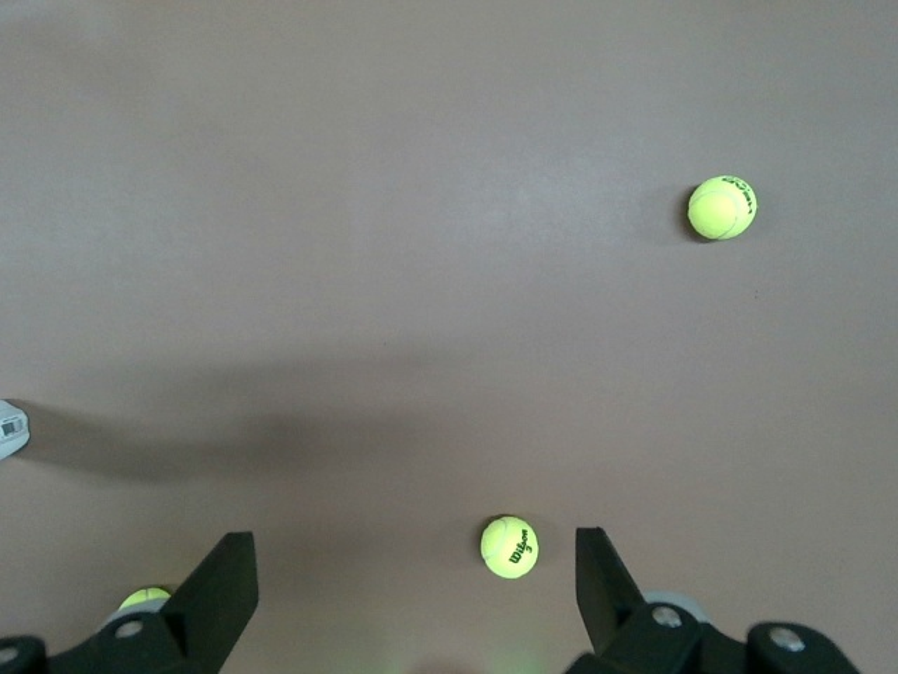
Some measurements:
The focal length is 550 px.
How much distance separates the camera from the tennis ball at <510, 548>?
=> 621 mm
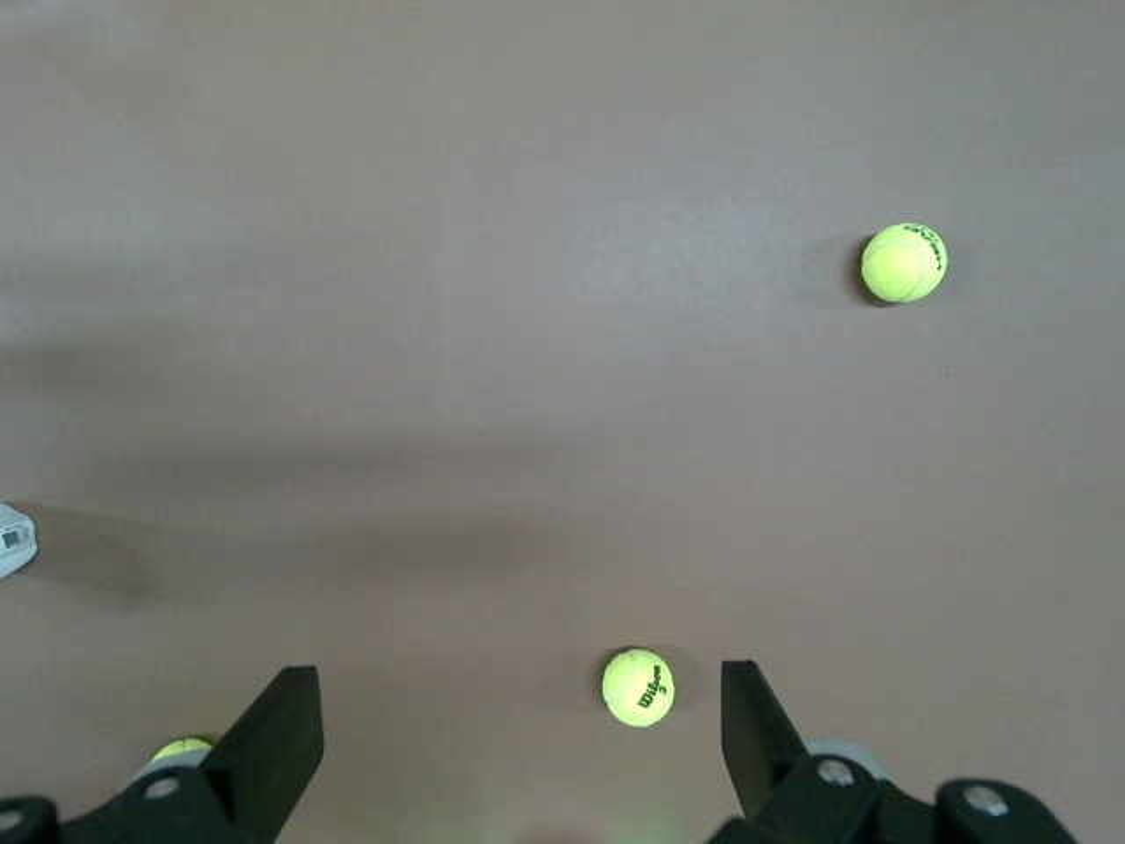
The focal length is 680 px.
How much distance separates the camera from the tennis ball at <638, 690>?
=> 620 mm
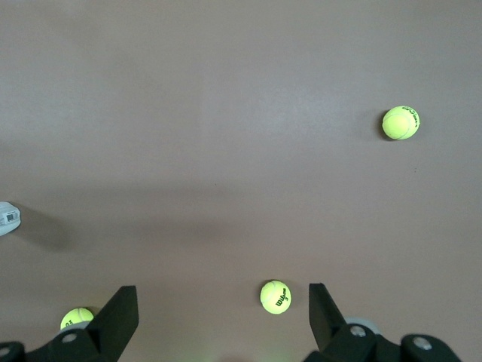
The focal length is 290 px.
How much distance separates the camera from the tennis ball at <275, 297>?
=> 621 mm
